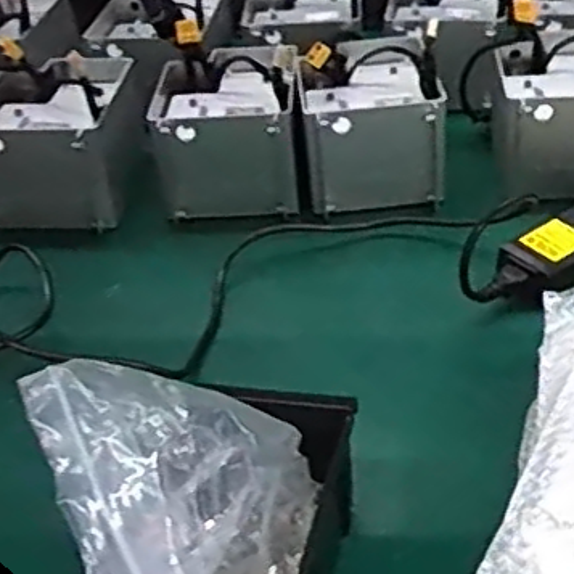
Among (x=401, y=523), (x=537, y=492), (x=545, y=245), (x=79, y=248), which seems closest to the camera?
(x=537, y=492)

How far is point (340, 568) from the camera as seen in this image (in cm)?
55.2

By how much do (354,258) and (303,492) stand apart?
0.279 metres

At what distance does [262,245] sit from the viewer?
0.811m

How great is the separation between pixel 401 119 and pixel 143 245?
258mm

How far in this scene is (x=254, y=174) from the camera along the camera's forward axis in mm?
839

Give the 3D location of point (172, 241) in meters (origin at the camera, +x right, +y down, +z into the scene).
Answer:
(-0.101, -0.040, 0.834)

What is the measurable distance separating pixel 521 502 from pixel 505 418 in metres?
0.158

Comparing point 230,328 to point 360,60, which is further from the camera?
point 360,60

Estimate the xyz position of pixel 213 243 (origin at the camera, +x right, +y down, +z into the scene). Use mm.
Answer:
(-65, -38, 824)

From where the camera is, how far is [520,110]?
78.7 cm

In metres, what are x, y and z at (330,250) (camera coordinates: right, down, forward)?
(0.038, -0.032, 0.801)

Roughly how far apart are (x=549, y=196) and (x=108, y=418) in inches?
19.32

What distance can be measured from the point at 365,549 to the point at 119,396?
0.177m

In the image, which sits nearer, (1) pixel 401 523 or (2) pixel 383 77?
(1) pixel 401 523

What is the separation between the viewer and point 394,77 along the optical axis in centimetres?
89.0

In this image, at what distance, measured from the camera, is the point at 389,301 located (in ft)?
2.381

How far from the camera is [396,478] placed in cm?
62.4

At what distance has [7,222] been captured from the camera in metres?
0.860

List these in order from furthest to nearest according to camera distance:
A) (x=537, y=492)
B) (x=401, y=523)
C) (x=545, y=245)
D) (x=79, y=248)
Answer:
(x=79, y=248)
(x=545, y=245)
(x=401, y=523)
(x=537, y=492)

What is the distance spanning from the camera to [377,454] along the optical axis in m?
0.638

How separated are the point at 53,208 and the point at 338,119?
26.7 cm

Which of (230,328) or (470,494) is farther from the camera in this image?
(230,328)
